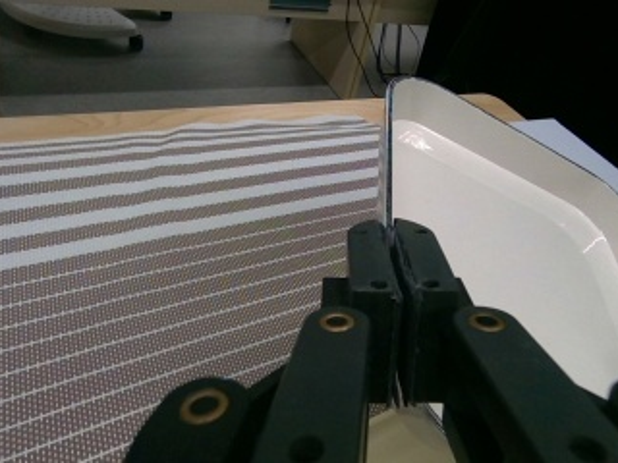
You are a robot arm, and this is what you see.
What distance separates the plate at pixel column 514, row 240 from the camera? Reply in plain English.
The plate at pixel column 514, row 240 appears at a camera distance of 19.1 cm.
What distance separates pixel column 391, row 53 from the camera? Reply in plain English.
Pixel column 391, row 53 appears at a camera distance of 166.8 cm.
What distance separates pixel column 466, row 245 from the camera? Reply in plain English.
Pixel column 466, row 245 appears at a camera distance of 18.0 cm.
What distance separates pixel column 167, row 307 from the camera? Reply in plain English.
Pixel column 167, row 307 appears at a camera distance of 23.7 cm.
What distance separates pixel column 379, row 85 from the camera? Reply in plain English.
Pixel column 379, row 85 appears at a camera distance of 173.0 cm.
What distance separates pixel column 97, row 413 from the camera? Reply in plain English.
Pixel column 97, row 413 appears at a camera distance of 19.4 cm.
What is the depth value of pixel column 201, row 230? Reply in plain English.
Judging by eye, pixel column 201, row 230 is 28.0 cm from the camera.
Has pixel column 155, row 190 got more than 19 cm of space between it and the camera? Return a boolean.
true
